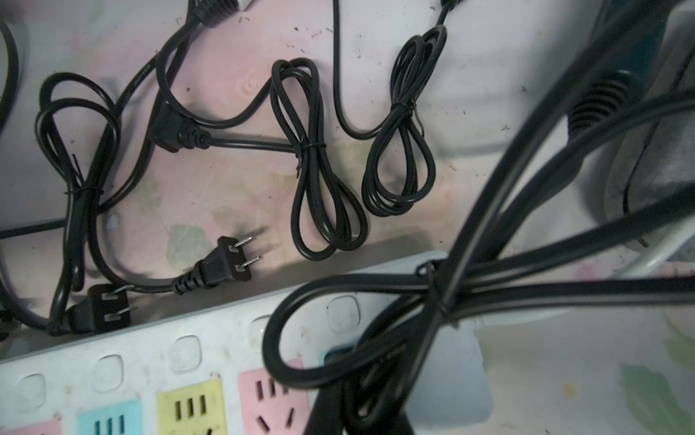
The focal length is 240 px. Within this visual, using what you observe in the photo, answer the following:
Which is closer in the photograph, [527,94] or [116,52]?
[527,94]

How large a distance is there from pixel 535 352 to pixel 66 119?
36.7cm

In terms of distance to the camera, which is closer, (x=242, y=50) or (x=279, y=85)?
(x=279, y=85)

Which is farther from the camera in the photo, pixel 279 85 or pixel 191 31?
pixel 191 31

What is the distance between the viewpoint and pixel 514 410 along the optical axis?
0.447 feet

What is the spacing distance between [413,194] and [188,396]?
14.9cm

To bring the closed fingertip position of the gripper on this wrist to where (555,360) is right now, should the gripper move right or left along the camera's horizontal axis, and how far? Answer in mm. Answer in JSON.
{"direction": "right", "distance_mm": 118}

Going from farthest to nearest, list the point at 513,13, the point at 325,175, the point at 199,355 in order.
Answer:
the point at 513,13, the point at 325,175, the point at 199,355

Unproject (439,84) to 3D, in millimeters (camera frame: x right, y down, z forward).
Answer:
(65, -93, 175)

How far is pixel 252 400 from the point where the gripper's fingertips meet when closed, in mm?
58

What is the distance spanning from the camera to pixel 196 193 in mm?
173

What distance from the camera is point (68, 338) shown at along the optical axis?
0.158 m

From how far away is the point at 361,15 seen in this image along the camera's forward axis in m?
0.190

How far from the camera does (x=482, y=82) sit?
17.3cm

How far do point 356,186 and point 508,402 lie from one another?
0.147 meters

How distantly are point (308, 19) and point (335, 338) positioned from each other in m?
0.217

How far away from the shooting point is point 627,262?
0.146 meters

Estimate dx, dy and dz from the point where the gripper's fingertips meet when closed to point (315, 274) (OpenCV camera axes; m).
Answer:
(-0.022, -0.020, 0.061)

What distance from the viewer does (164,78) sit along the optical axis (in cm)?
16.8

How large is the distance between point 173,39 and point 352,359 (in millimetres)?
232

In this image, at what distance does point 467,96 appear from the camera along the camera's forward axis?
6.75 inches

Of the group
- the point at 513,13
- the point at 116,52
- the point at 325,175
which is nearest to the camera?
the point at 325,175

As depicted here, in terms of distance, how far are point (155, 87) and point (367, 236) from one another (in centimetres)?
20.2

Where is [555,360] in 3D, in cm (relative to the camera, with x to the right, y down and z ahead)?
(11.8, 7.3, 14.0)

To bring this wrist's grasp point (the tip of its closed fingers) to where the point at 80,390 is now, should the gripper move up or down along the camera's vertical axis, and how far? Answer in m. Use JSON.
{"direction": "down", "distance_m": 0.025}

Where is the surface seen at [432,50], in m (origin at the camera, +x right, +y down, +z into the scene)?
(0.051, -0.099, 0.150)

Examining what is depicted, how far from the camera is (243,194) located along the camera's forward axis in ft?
0.560
